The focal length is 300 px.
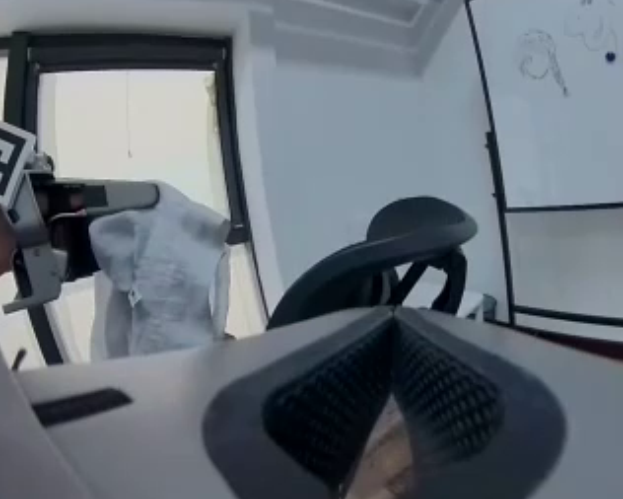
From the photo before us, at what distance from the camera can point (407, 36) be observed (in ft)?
4.498

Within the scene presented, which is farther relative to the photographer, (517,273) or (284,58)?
(517,273)

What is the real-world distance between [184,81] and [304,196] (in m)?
0.753

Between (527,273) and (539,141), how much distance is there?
71.9 cm

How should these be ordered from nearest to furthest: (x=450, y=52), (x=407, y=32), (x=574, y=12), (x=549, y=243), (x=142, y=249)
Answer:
(x=142, y=249) → (x=574, y=12) → (x=549, y=243) → (x=450, y=52) → (x=407, y=32)

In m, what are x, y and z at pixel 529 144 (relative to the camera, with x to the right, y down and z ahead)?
(0.752, -0.333, 0.808)

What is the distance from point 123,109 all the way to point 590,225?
199.5 centimetres

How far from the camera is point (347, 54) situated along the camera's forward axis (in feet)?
4.031

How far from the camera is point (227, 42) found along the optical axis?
1175mm

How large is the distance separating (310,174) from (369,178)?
31.4 cm

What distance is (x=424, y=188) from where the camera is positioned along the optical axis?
1.517m

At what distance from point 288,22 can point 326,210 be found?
844 millimetres

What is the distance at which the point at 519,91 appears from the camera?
0.764 m

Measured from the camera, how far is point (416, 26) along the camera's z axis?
132.7 cm

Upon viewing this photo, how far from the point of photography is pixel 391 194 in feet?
4.666

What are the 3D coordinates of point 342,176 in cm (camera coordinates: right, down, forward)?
(12.8, -31.7, 129.0)

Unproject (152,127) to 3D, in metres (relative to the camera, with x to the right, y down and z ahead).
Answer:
(-0.695, -0.471, 1.180)

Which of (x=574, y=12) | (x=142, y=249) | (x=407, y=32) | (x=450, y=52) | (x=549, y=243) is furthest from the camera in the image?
(x=407, y=32)

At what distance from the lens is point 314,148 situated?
1.211m

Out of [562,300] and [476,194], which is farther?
[476,194]

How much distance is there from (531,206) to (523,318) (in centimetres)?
78.0

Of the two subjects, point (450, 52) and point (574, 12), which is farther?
point (450, 52)

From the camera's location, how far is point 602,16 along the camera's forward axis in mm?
422
